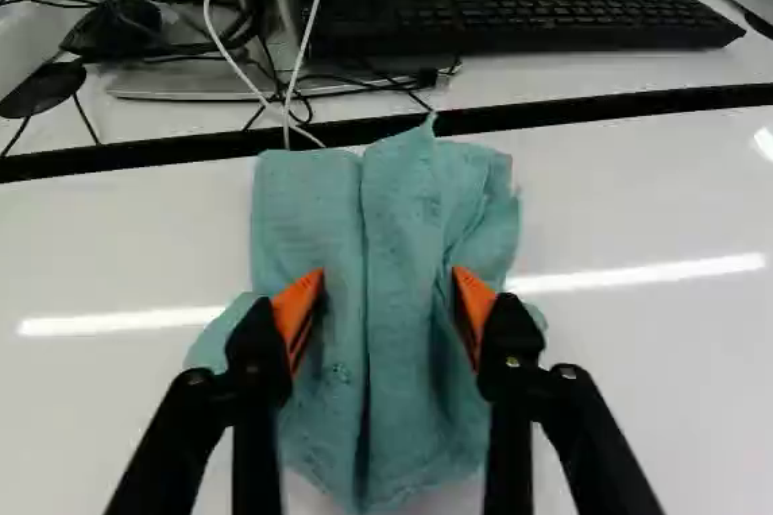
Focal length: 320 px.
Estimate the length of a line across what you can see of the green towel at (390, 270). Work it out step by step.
True size ≈ 16.7 cm
Endpoints: (369, 147), (428, 487)
Size in the image = √((428 - 369)² + (487 - 147)²) = 345 px
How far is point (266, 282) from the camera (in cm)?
18.3
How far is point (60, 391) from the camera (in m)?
0.174
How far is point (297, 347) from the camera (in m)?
0.138
